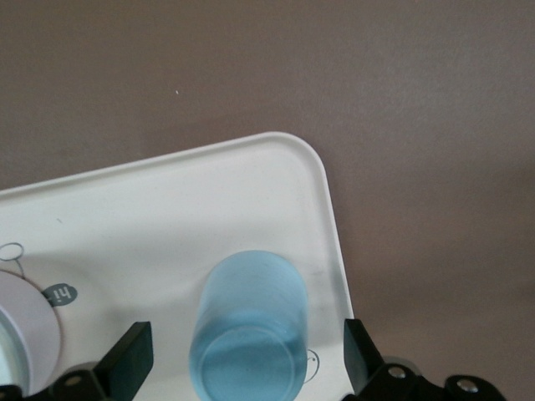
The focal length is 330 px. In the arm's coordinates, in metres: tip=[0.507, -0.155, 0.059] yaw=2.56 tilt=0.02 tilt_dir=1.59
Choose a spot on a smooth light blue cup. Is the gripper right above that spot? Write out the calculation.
Smooth light blue cup: pixel (247, 351)
Going straight down, the gripper lands at: (249, 326)
Error right in the picture ~ 0.001 m
Error up in the picture ~ 0.003 m
Picture right, in the arm's axes = (cos(yaw), sin(yaw)) = (cos(2.56), sin(2.56)) = (-0.836, 0.549)
Picture up, in the arm's axes = (-sin(yaw), cos(yaw)) = (-0.549, -0.836)
Move = error right * picture right + error up * picture up = 0.001 * (-0.836, 0.549) + 0.003 * (-0.549, -0.836) = (-0.002, -0.002) m
Target = tip + move = (0.507, -0.155) + (-0.002, -0.002) = (0.505, -0.157) m
Length of the move = sqrt((-0.002)**2 + (-0.002)**2) = 0.003 m
Lined up (within 0.02 m)? 0.003 < 0.02, so yes
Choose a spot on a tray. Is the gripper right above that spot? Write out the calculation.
Tray: pixel (123, 241)
Going straight down, the gripper lands at: (249, 326)
Error right in the picture ~ -0.090 m
Error up in the picture ~ 0.032 m
Picture right, in the arm's axes = (cos(yaw), sin(yaw)) = (cos(2.56), sin(2.56)) = (-0.836, 0.549)
Picture up, in the arm's axes = (-sin(yaw), cos(yaw)) = (-0.549, -0.836)
Move = error right * picture right + error up * picture up = -0.090 * (-0.836, 0.549) + 0.032 * (-0.549, -0.836) = (0.058, -0.076) m
Target = tip + move = (0.507, -0.155) + (0.058, -0.076) = (0.565, -0.231) m
Length of the move = sqrt(0.058**2 + (-0.076)**2) = 0.096 m
Lined up (within 0.02 m)? 0.096 >= 0.02, so no
